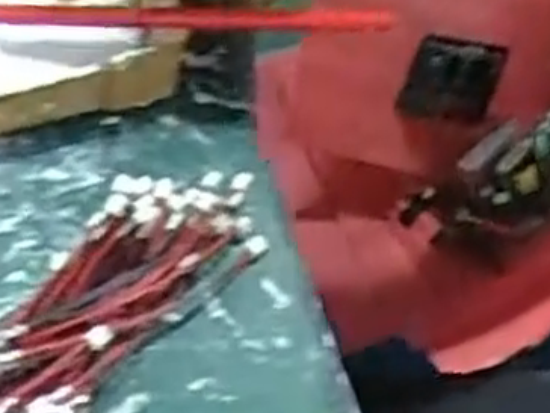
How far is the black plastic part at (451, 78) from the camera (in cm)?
102.7
